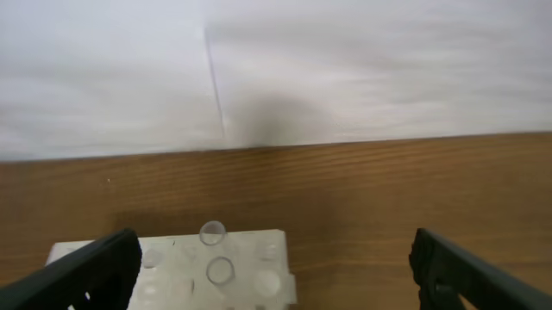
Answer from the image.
Q: Distance from the point at (487, 73) to the point at (489, 61) in millimetres?
A: 18 millimeters
Q: How much distance separates the camera from the point at (382, 158) in millimetres?
A: 375 millimeters
Q: What's nearer the camera in this picture, the point at (462, 151) or the point at (44, 14)?
A: the point at (44, 14)
